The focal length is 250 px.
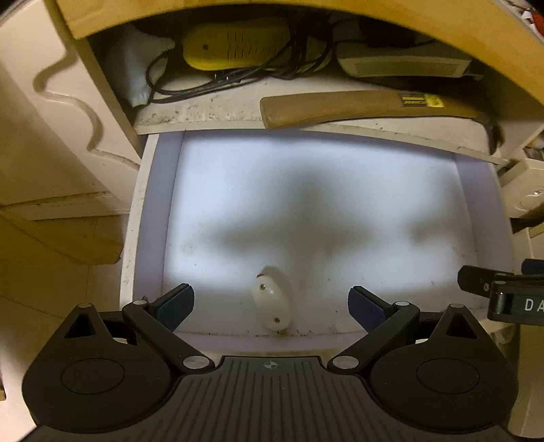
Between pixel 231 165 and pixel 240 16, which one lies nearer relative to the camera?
pixel 240 16

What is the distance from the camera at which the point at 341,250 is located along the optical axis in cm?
26.4

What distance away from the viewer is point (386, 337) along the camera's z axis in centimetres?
7.1

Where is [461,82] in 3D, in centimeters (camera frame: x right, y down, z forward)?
(27.1, -20.9, 23.5)

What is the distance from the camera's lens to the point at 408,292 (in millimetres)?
252

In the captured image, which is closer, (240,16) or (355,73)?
(240,16)

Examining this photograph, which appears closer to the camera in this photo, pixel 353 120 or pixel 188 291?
pixel 188 291

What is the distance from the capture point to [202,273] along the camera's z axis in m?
0.252

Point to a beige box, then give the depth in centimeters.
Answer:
[401, 64], 19.7 centimeters

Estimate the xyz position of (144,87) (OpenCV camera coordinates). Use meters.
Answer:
(-0.122, -0.137, 0.195)

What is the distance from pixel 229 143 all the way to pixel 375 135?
17.3 cm

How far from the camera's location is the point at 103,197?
0.314 m

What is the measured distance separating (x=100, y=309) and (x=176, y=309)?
32.2 cm

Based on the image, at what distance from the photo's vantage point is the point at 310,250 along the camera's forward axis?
0.864 ft

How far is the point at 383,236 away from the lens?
271 mm

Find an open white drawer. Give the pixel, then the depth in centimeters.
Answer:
(149, 217), 21.5 centimeters

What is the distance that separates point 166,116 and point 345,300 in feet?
0.837

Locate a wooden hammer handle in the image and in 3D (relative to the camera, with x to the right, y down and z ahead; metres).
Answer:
(357,105), at (0.076, -0.109, 0.194)

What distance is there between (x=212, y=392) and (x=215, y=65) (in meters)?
0.234

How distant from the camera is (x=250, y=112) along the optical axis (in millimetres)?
210
